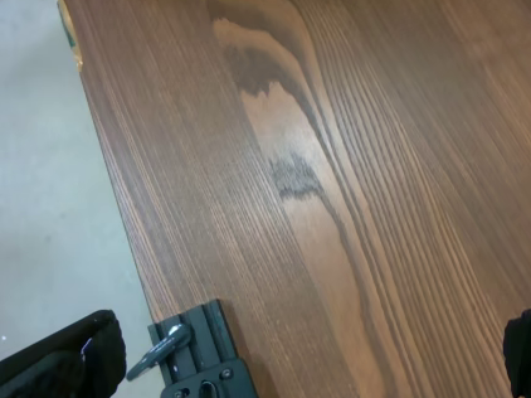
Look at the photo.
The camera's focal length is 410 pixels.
(1) Please report the up or down distance, in the wrist camera image, between the gripper's pointing line and the black clamp seen at [206, 374]. Measure in cm.
Solution: Down: 20.3 cm
(2) Is the black clamp seen at [206, 374] rightward of where the gripper currently is? Reply YES or NO.
Solution: NO
(3) In gripper-forward terms, how far away is the black clamp seen at [206, 374] from the tips, in cm?
Solution: 15.4 cm
